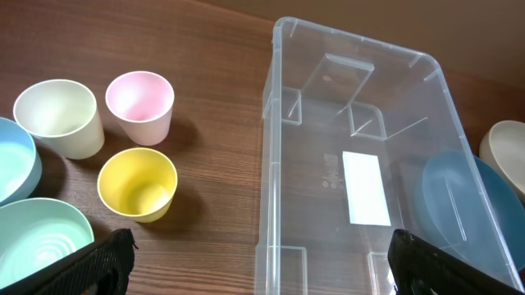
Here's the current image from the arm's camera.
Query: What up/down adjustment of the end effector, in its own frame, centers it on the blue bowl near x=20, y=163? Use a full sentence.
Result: The TCP, moving up or down in the tool frame to center on the blue bowl near x=20, y=163, needs to go 3.4 in down.
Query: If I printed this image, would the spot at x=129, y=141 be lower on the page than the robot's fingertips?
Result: No.
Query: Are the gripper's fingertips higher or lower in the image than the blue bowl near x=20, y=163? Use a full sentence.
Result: In the image, the gripper's fingertips appear lower than the blue bowl near x=20, y=163.
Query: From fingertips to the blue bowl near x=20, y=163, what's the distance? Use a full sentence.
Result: The blue bowl near x=20, y=163 sits 14.8 in from the gripper's fingertips.
